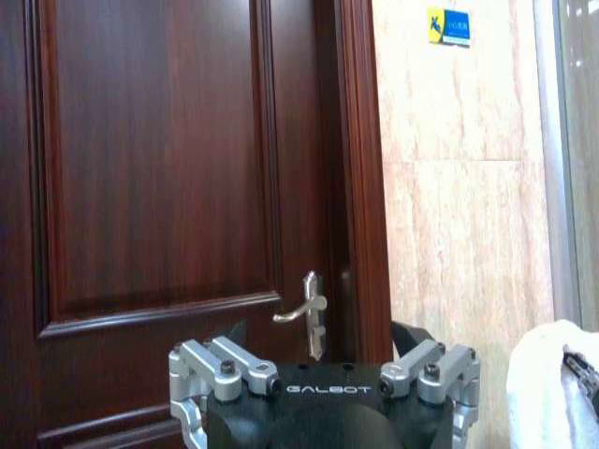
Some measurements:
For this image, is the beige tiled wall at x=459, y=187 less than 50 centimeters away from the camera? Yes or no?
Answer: no
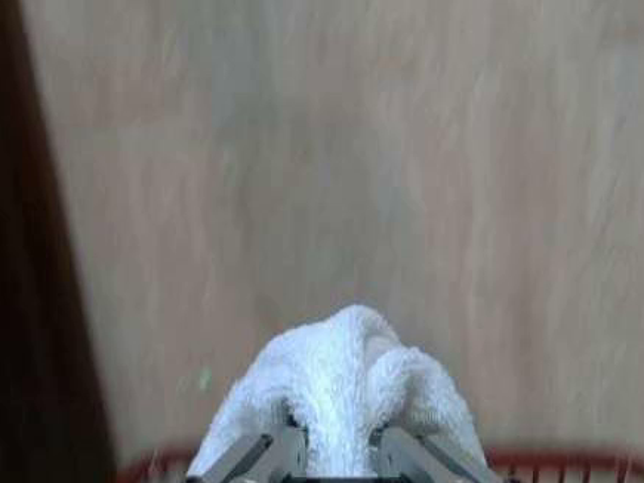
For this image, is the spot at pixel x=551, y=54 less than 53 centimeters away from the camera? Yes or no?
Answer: yes
